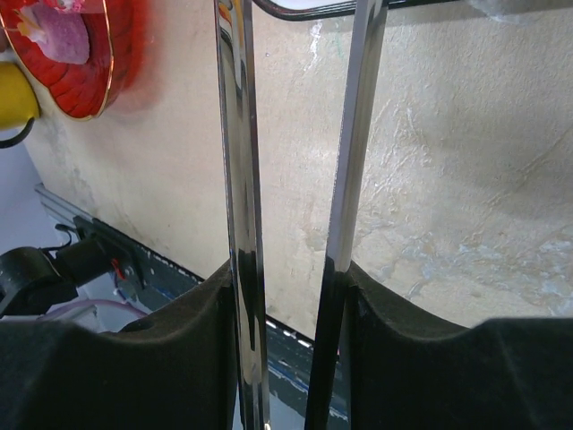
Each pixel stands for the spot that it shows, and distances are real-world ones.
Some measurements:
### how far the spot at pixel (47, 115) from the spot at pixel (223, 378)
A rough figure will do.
About 55 cm.

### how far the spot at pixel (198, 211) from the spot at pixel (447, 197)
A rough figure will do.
About 23 cm.

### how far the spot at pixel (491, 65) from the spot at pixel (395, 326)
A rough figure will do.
About 12 cm.

